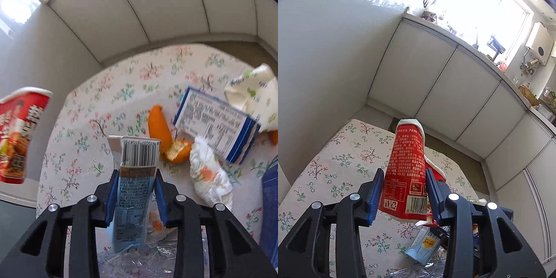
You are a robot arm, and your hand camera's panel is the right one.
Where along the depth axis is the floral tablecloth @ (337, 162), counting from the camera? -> 28 cm
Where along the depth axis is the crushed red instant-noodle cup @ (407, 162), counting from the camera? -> 11 cm
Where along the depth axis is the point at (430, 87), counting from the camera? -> 86 cm
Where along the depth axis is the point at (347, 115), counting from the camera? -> 72 cm
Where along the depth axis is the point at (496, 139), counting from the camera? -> 104 cm
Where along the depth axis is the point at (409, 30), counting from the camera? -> 63 cm
